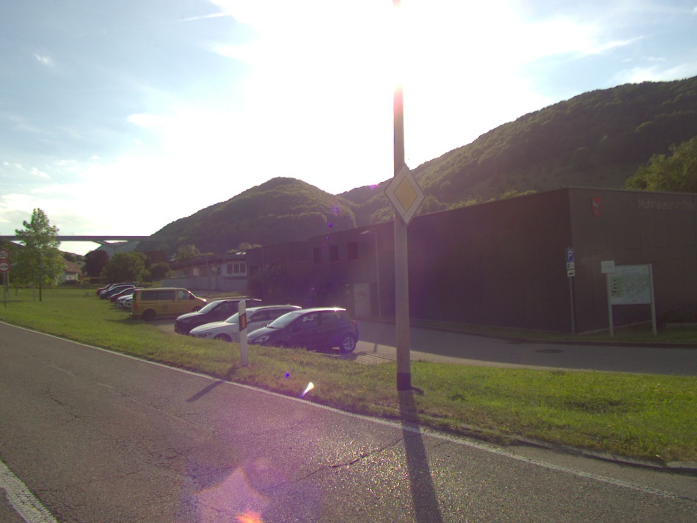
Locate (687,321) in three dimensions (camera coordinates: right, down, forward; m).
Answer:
(12.24, 2.11, 17.97)

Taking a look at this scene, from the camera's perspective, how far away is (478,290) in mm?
23119

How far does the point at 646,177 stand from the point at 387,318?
142 ft

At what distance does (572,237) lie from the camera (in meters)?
19.1

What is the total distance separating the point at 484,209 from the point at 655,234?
7571 millimetres

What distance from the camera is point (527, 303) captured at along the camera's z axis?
2091 centimetres

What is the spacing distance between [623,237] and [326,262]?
19698mm

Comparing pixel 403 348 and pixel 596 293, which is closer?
pixel 403 348

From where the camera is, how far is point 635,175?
62.3 meters

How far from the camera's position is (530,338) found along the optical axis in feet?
58.1

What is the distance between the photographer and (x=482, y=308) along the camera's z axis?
75.4 feet

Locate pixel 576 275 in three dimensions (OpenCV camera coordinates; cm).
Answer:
(775, 46, 1665)

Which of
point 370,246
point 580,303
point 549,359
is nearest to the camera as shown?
point 549,359

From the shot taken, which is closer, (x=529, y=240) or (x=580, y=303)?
(x=580, y=303)

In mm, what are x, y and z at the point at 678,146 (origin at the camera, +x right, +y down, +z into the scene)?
(35821, -12171, 54038)

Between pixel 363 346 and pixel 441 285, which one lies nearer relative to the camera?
pixel 363 346

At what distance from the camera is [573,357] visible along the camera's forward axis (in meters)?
13.5

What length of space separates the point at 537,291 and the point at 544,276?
678mm

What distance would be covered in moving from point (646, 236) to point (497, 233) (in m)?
6.58

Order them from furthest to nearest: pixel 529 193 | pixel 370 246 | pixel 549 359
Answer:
pixel 370 246 → pixel 529 193 → pixel 549 359

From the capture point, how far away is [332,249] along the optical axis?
34941 millimetres

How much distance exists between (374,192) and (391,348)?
11.3 m

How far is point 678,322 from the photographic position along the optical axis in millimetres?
18094
